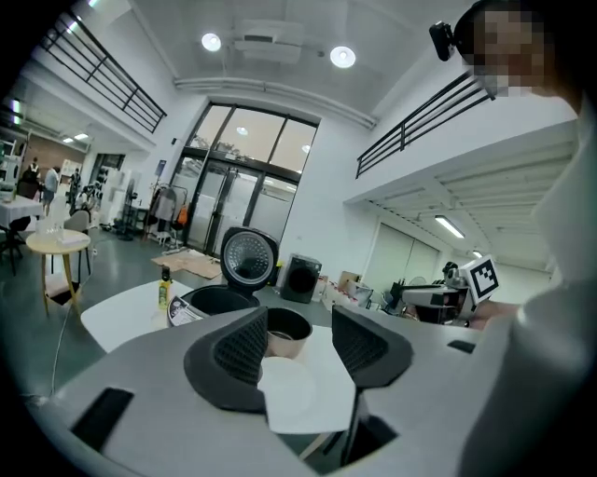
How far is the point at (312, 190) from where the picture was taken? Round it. 3.3m
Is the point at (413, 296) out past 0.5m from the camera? nope
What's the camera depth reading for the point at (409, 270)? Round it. 3.9m
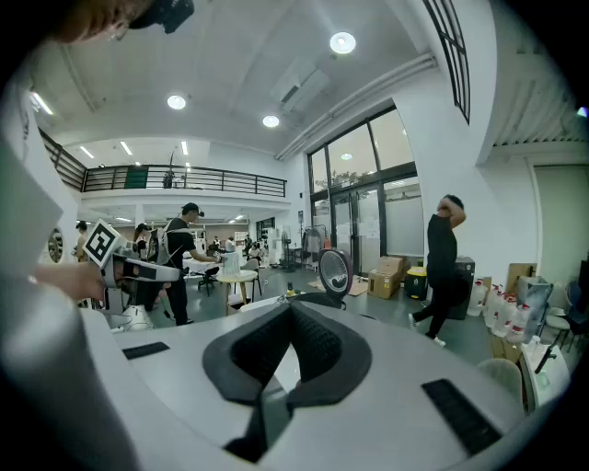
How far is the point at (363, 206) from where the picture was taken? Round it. 3.4m
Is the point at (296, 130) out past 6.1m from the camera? nope
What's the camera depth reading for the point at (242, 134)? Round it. 4.2m
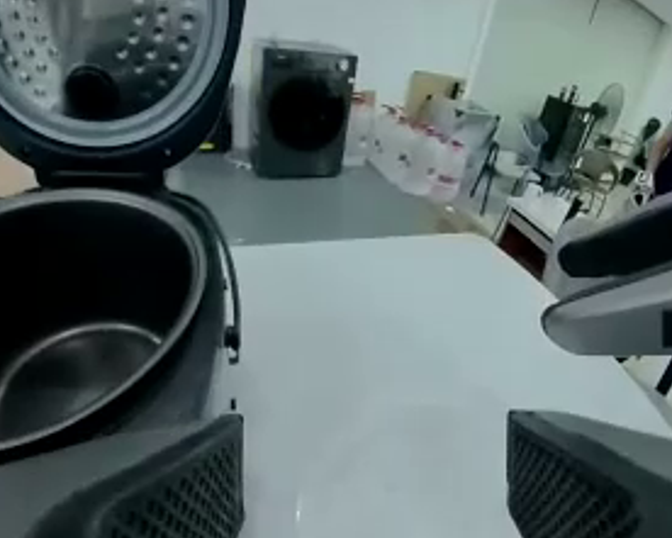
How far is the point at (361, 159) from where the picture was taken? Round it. 2.8m
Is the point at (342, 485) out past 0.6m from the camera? nope
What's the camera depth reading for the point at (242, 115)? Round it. 2.6m
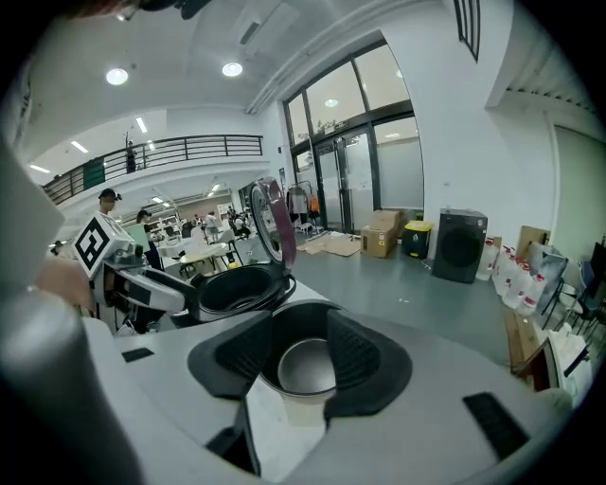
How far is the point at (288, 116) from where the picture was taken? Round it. 3.8m
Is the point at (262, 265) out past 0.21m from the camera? yep
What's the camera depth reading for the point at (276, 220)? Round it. 0.3m
